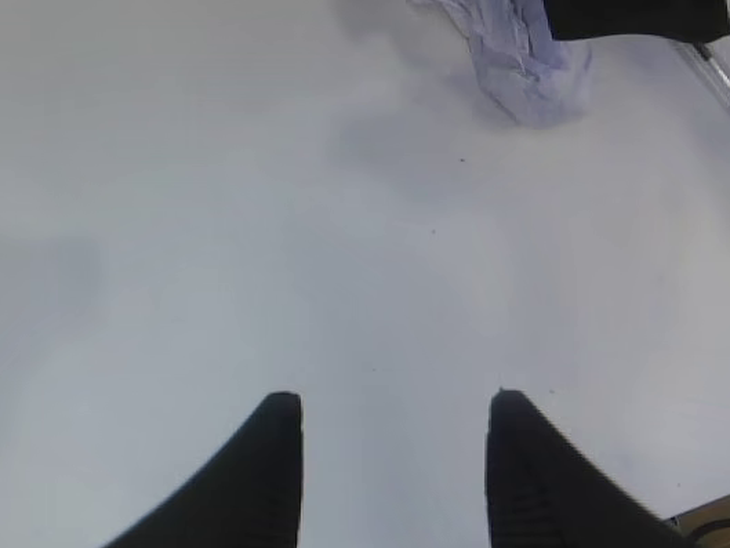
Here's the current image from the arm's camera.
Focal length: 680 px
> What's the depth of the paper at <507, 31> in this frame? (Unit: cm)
roughly 29.9 centimetres
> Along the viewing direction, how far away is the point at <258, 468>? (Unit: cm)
roughly 9.1 centimetres
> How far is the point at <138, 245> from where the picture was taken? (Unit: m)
roughly 0.321 metres
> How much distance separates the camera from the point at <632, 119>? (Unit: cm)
roughly 36.1 centimetres
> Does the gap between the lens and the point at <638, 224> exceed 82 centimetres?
no
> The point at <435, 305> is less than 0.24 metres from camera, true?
no
